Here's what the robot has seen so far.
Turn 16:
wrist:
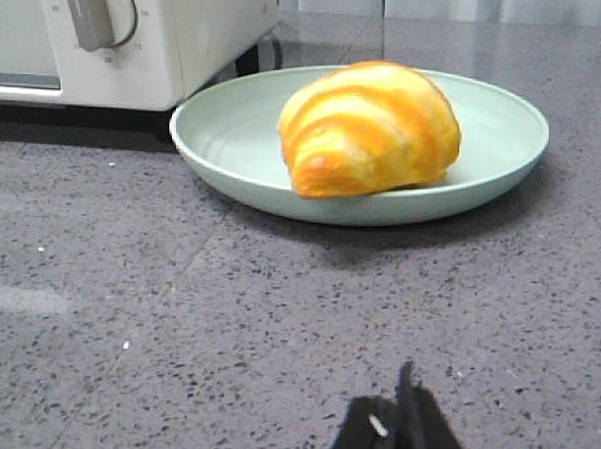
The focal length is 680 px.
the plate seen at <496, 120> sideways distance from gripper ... Right by 63 millimeters.
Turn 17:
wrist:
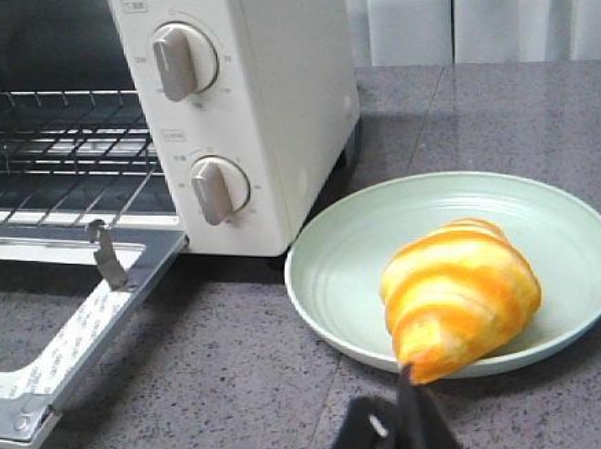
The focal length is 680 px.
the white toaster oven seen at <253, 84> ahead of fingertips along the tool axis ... 266 millimeters.
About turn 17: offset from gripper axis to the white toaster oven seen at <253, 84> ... Left by 71 millimeters; up by 33 millimeters.
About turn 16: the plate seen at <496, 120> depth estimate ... 399 millimeters.
